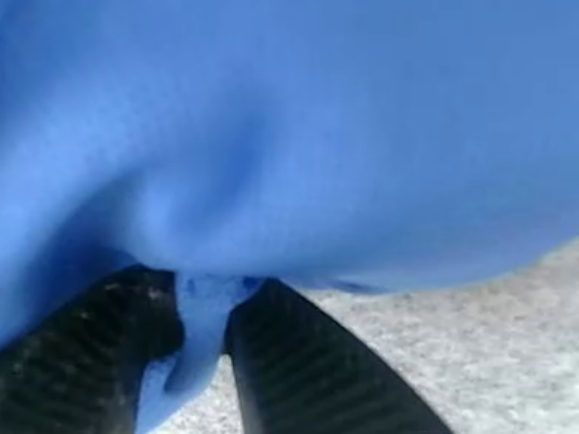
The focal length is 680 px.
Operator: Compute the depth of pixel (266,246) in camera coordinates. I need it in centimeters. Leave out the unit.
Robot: 11.2
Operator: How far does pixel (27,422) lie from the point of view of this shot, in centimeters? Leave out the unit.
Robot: 8.6
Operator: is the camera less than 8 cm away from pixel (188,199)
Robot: no
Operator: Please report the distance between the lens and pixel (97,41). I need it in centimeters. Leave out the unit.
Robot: 9.7
